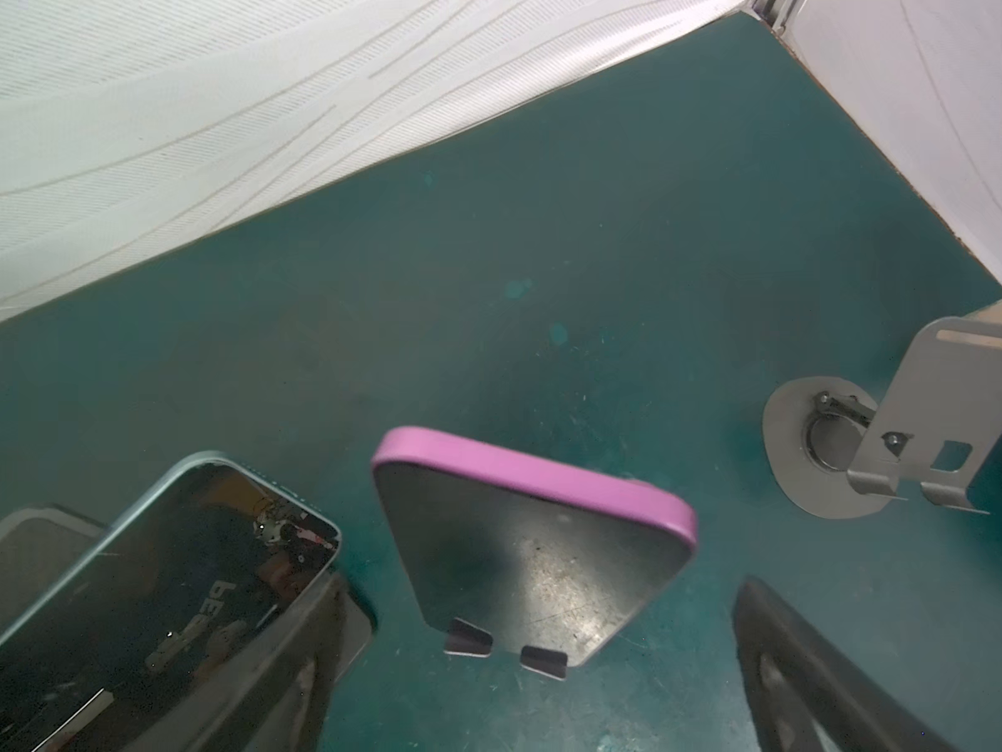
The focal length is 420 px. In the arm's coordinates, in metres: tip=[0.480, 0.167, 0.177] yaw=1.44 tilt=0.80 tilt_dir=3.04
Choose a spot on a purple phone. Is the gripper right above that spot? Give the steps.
Purple phone: pixel (538, 546)
Going straight down, the gripper lands at: (538, 588)
Offset right in the image ≈ 0.001 m
Offset up in the image ≈ 0.011 m
Image right, in the arm's axes = (cos(yaw), sin(yaw)) = (cos(1.44), sin(1.44)) = (0.130, 0.991)
Image up, in the arm's axes = (-sin(yaw), cos(yaw)) = (-0.991, 0.130)
Move = offset right × image right + offset up × image up = 0.001 × (0.130, 0.991) + 0.011 × (-0.991, 0.130) = (-0.011, 0.002) m
Goal = tip + move = (0.480, 0.167) + (-0.011, 0.002) = (0.469, 0.169) m
Length of the move = √((-0.011)² + 0.002²) = 0.011 m
Lined up (within 0.02 m)? 0.011 < 0.02, so yes
